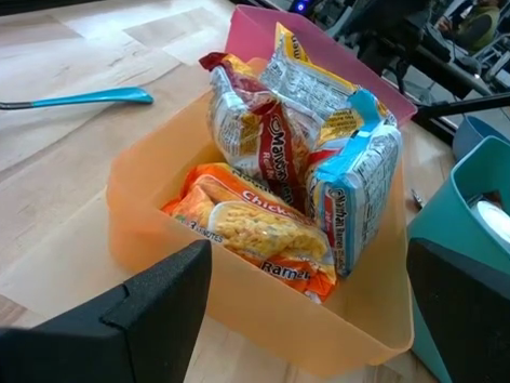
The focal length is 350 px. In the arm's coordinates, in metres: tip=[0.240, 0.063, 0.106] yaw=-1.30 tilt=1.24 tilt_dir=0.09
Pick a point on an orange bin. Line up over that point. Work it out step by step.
Orange bin: pixel (346, 333)
Going straight down, the gripper lands: below the image
Error right in the image ~ 0.063 m
Error up in the image ~ 0.018 m
Image right, in the arm's axes = (cos(yaw), sin(yaw)) = (cos(-1.30), sin(-1.30)) = (0.267, -0.964)
Image up, in the arm's axes = (-sin(yaw), cos(yaw)) = (0.964, 0.267)
Move = error right * image right + error up * image up = 0.063 * (0.267, -0.964) + 0.018 * (0.964, 0.267) = (0.034, -0.056) m
New position = tip + move = (0.240, 0.063) + (0.034, -0.056) = (0.274, 0.007) m
Length of the move = sqrt(0.034**2 + (-0.056)**2) = 0.066 m
Lined up before the move (within 0.02 m)? 0.066 >= 0.02, so no
